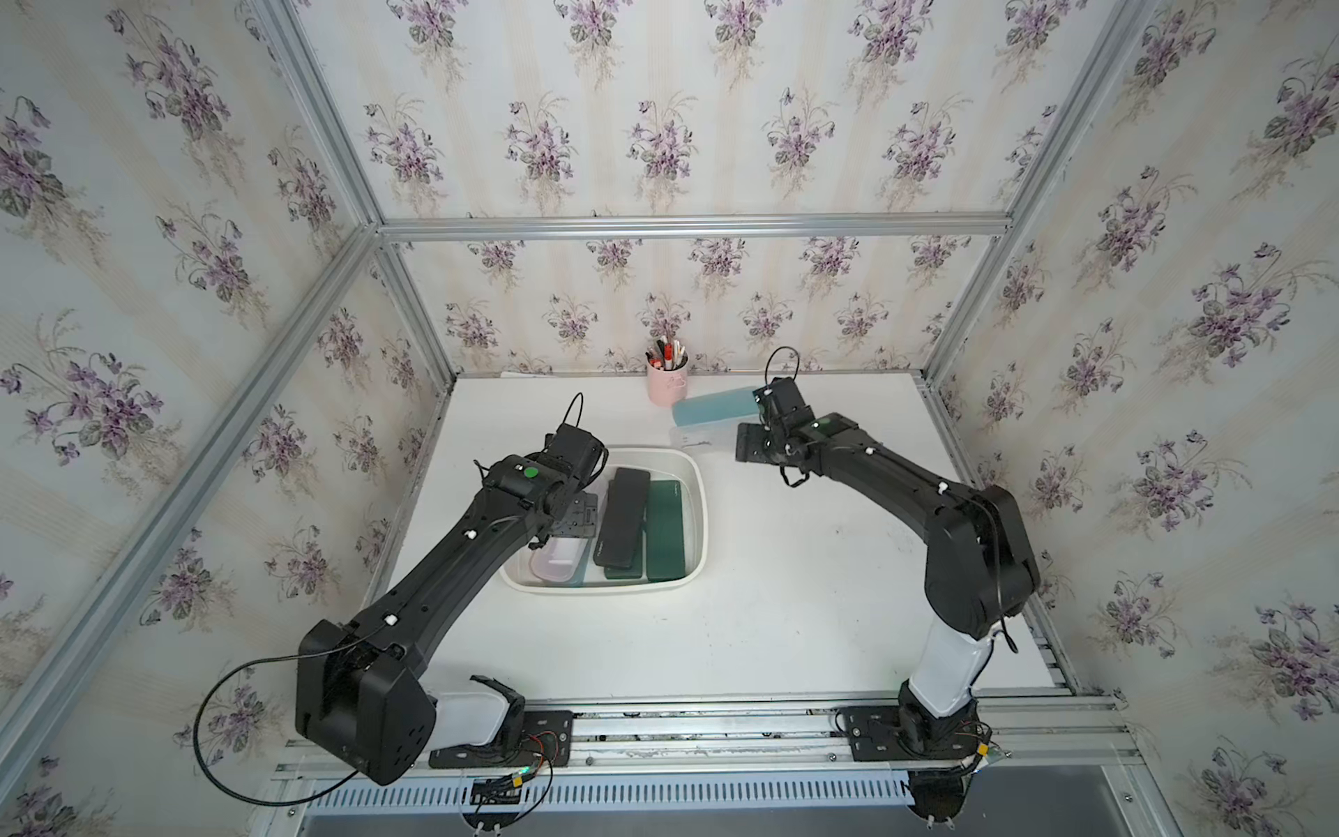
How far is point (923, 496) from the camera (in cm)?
52.9
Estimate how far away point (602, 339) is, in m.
1.19
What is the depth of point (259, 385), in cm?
67.3
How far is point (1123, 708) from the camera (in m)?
0.77
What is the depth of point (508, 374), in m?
1.25
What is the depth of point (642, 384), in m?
1.19
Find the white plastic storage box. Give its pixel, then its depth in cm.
(653, 510), 97.4 cm
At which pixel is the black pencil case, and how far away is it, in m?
(621, 520), 0.928 m
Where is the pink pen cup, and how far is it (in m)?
(665, 387), 1.116 m
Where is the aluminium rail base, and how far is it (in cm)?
(631, 757), 73.4 cm
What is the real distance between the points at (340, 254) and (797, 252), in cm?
84.2
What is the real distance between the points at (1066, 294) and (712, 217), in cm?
63.2
